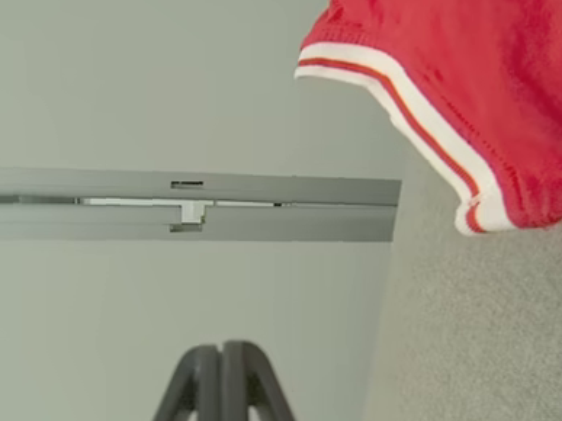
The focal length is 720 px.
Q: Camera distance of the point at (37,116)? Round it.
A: 49 cm.
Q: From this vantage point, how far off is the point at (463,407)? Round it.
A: 25 cm.
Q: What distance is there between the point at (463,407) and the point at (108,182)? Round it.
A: 33 cm.
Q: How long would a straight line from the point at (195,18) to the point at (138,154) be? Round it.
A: 10 cm.
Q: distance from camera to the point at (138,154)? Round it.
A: 51 cm.
